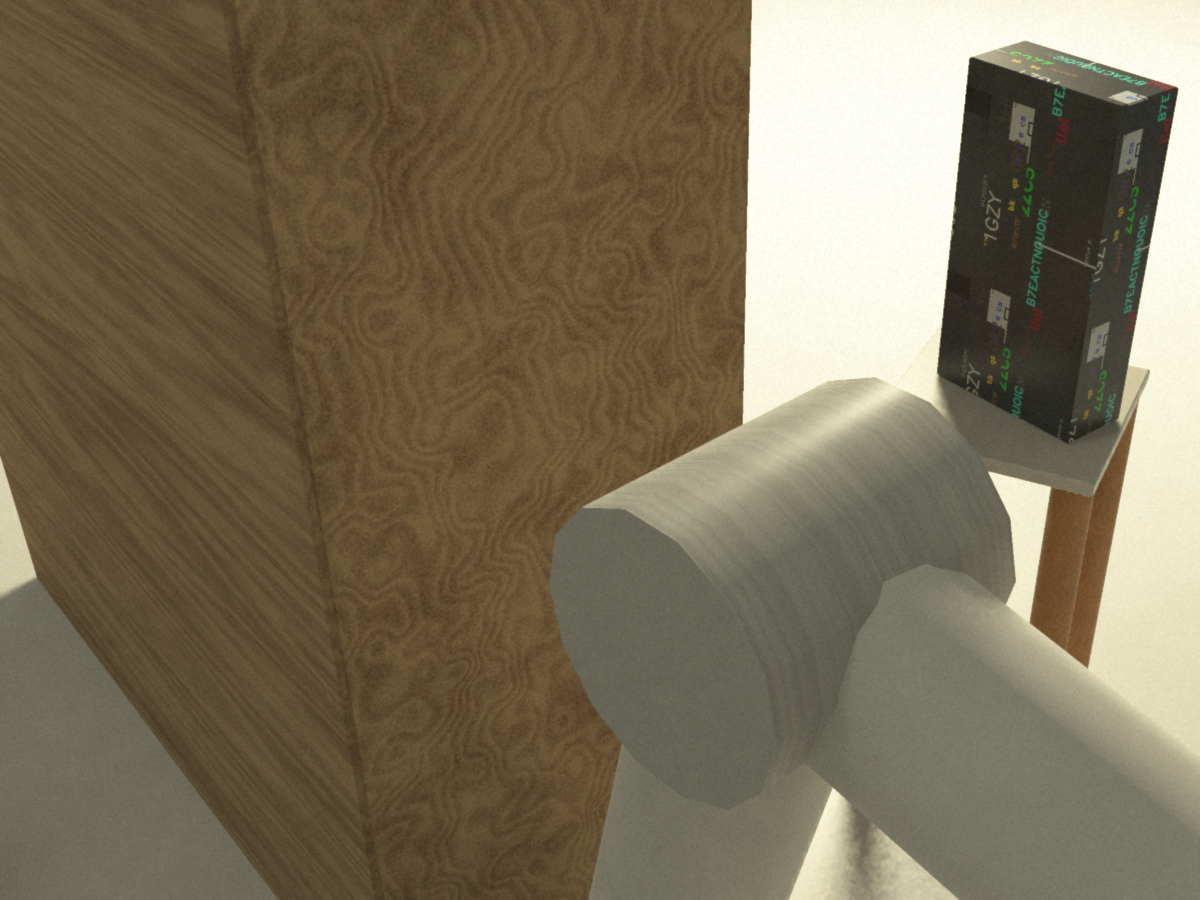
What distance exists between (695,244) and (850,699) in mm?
291

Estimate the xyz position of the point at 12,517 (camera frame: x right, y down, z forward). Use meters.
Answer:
(-0.454, 0.052, 1.151)

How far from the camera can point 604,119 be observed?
22.04 inches

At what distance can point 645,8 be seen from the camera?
550 millimetres

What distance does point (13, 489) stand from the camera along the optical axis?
1032 mm

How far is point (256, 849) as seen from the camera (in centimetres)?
82.7

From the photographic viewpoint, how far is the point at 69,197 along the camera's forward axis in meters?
0.660

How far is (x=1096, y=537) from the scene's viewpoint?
850mm

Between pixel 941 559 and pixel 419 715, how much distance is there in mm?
311

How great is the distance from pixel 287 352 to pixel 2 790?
0.522 metres

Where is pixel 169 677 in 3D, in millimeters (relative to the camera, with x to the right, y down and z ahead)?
(-245, 129, 848)

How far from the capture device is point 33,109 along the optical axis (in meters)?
0.656

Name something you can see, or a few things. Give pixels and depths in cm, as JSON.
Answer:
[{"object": "box", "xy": [1051, 233], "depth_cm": 70.9}]

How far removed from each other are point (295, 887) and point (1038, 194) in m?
0.515

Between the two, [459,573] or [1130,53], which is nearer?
[459,573]

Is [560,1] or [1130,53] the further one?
[1130,53]

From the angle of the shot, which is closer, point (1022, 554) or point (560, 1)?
point (560, 1)

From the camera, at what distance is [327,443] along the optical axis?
0.543 metres
